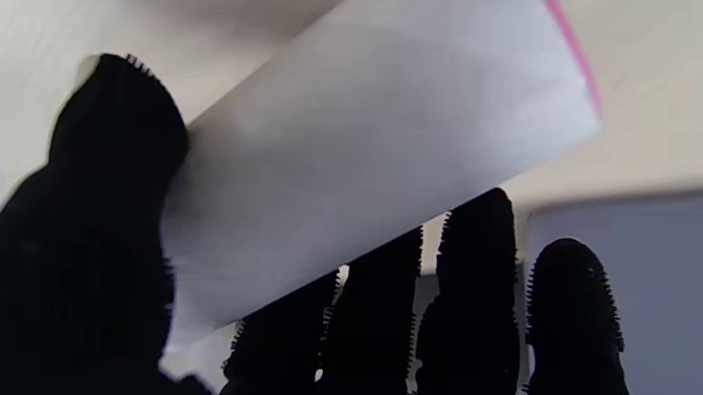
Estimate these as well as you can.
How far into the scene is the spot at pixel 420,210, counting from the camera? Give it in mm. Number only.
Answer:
97
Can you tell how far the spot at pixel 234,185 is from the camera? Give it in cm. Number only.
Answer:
9.5
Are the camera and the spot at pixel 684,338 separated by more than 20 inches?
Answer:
no
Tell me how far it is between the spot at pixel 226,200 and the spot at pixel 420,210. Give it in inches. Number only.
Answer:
1.6
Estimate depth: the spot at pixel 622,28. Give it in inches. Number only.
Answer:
6.1
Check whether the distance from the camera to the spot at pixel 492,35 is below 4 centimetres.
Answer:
no
